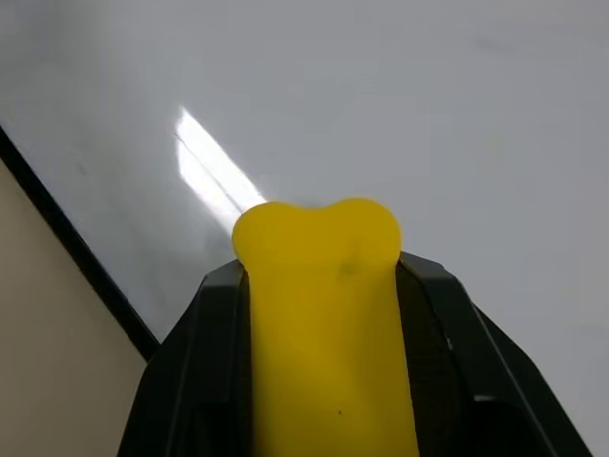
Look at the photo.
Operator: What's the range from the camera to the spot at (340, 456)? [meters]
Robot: 0.075
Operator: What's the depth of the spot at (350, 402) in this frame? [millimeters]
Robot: 79
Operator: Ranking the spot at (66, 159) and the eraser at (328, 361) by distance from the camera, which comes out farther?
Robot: spot at (66, 159)
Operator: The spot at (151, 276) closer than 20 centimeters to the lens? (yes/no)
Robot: yes
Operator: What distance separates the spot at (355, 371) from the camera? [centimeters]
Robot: 8.2
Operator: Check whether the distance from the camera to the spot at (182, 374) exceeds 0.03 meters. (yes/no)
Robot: yes
